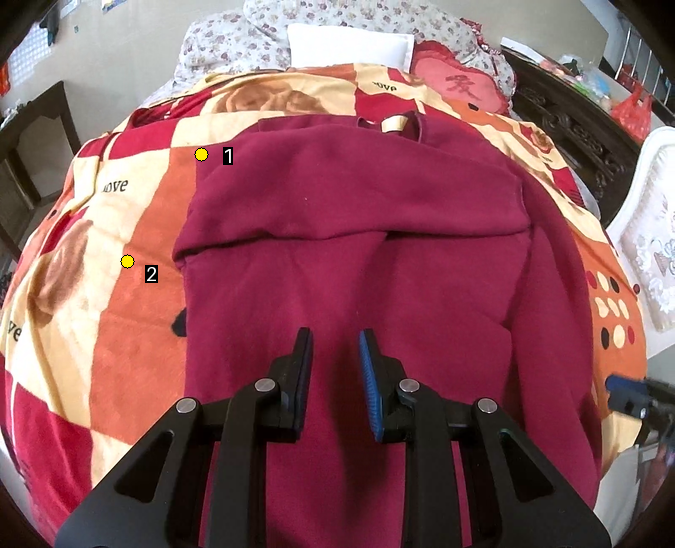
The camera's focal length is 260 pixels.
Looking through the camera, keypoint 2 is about 184mm away.
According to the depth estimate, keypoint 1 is 227mm from the camera.
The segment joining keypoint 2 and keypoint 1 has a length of 134mm.
